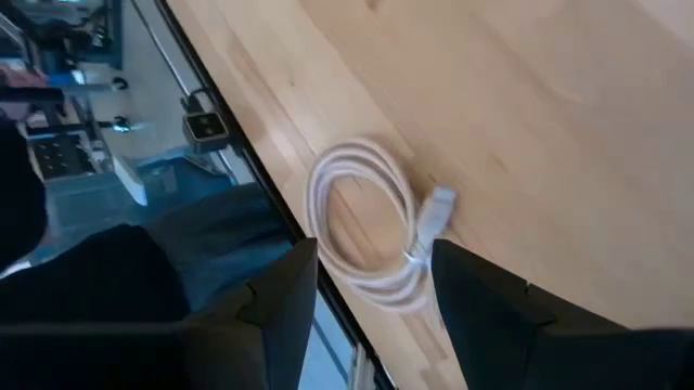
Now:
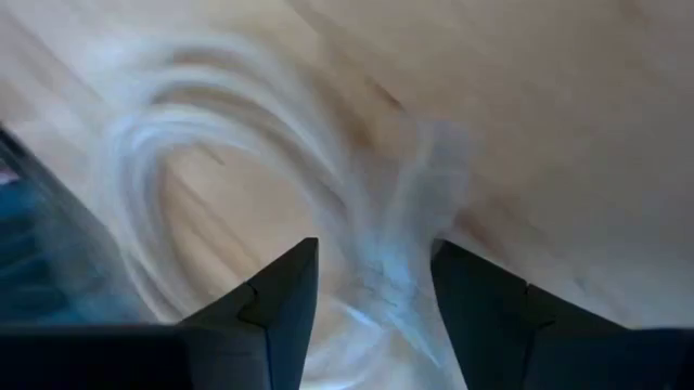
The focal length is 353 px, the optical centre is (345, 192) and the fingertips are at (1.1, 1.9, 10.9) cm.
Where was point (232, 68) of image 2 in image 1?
[368, 150]
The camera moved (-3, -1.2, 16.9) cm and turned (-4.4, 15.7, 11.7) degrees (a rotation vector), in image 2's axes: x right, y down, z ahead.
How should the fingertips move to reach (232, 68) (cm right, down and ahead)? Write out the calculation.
In image 1: (368, 150)
Lens distortion: small
With the camera's turn undone = (368, 150) rotated by (4.4, -15.7, -11.7) degrees = (258, 127)
Shift in y = 127 - 68 = 59 px
Pixels from centre = 127 - 192 = -65 px
Depth = (focal length * move down - pixels from centre * move ahead) / shift = (353 * (-1.2) - (-65) * 16.9) / 59 = (-423.6 - (-1098.5)) / 59 = 674.9 / 59 = 11.4 cm
Right of the camera = (x - centre x) * depth / focal length = (232 - 345) * 11.4 / 353 = -3.6 cm
Down from the camera = (y - centre y) * depth / focal length = (68 - 192) * 11.4 / 353 = -4.0 cm
Offset = (right, down, depth) - fingertips = (-3.6, -4.0, 11.4) - (1.1, 1.9, 10.9) = (-4.7, -5.9, 0.5) cm
Would closing now pinch that exact spot? no
